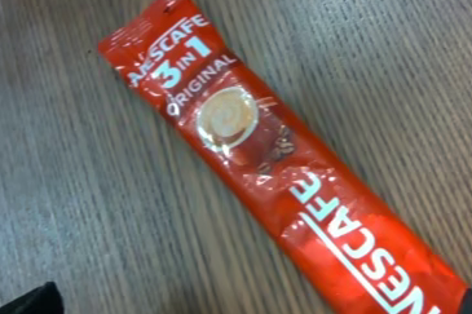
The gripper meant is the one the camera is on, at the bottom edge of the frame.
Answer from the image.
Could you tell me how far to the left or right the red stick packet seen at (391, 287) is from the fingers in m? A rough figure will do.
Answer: 0.03 m right.
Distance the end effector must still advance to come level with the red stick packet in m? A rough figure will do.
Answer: About 0.01 m.
